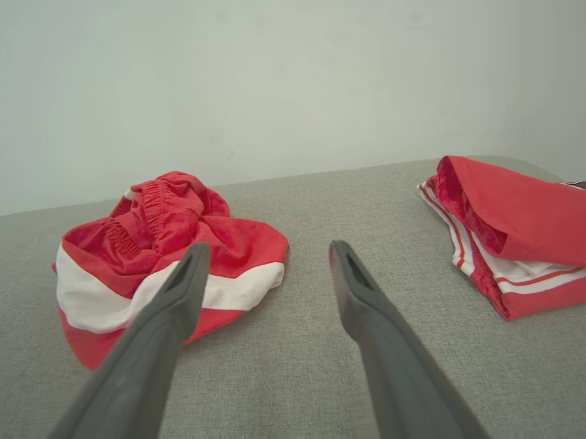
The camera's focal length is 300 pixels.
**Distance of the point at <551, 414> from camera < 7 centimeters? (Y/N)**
N

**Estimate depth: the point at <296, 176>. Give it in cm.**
about 48.4 centimeters

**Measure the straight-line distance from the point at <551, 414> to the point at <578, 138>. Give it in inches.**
about 28.5 inches

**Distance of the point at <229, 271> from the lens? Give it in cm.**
about 23.7 centimeters

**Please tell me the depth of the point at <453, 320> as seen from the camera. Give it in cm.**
about 21.5 centimeters

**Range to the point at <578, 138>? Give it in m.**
about 0.643 meters

